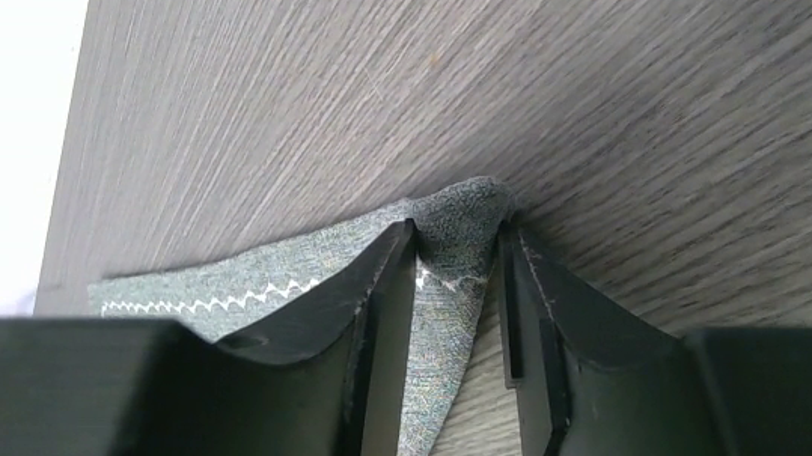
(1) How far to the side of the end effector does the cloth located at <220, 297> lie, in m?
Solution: 0.119 meters left, roughly.
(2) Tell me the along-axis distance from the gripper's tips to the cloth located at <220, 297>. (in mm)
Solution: Roughly 54 millimeters ahead of the tips.
